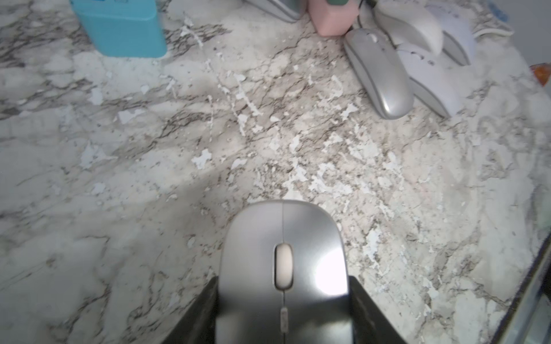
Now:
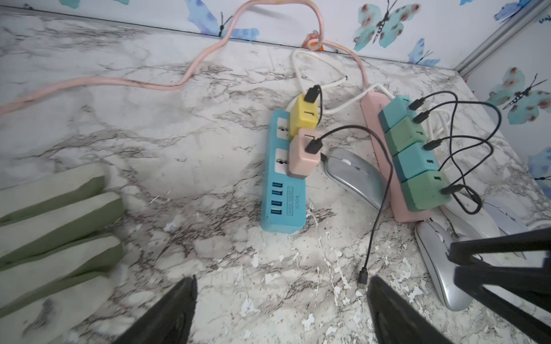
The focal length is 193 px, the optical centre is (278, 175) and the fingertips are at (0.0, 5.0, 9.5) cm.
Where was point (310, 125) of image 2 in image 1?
out of view
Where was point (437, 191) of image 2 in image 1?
out of view
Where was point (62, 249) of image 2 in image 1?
out of view
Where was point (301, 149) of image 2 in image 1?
out of view
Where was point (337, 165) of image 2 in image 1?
out of view
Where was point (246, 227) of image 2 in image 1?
[68, 53]
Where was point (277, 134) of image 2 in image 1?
out of view
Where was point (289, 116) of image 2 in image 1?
out of view
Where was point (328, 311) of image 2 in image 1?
[232, 143]
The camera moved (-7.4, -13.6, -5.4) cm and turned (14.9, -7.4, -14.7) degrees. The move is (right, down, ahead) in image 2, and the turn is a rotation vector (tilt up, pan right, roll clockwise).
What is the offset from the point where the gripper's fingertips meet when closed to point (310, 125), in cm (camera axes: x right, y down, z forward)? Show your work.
Same point in image 1: out of view, so can't triangulate
Depth ≈ 23.3 cm
Right of the camera ≈ 3.9 cm
Down from the camera ≈ -5.6 cm
From the fingertips = (right, down, depth) − fingertips = (3.9, -5.6, 23.3) − (0.0, 5.0, 9.5) = (3.9, -10.6, 13.8) cm
Between the fingers? no
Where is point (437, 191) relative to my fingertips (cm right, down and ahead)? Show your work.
Same point in image 1: out of view, so can't triangulate
Depth ≈ 24.6 cm
Right of the camera ≈ 20.4 cm
Down from the camera ≈ 1.9 cm
From the fingertips = (right, down, depth) − fingertips = (20.4, 1.9, 24.6) − (0.0, 5.0, 9.5) = (20.4, -3.1, 15.1) cm
Between the fingers? no
